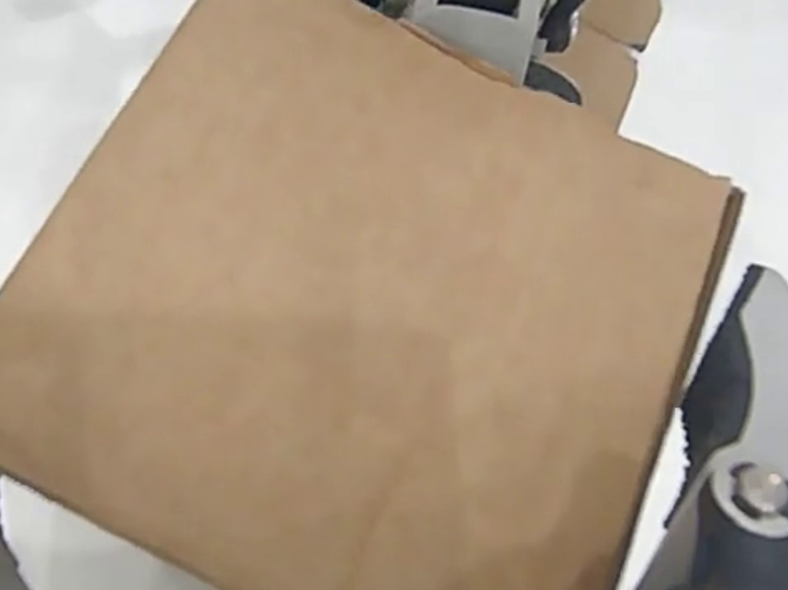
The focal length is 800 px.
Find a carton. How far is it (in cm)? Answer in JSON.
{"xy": [334, 491], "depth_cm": 8.9}
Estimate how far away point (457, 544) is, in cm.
9.1
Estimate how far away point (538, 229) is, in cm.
10.2
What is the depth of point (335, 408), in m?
0.09
